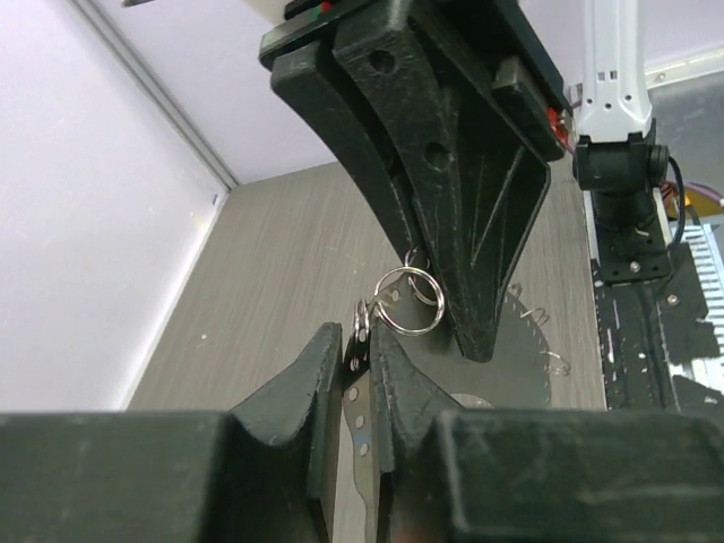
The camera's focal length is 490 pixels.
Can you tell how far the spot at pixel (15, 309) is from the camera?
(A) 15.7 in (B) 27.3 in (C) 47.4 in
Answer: B
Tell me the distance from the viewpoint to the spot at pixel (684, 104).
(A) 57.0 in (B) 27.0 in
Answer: B
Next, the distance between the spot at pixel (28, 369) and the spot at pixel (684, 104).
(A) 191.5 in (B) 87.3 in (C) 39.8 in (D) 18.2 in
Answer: C
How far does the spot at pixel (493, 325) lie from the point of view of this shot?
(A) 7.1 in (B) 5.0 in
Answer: A
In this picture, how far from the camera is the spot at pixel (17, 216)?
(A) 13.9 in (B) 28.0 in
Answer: B
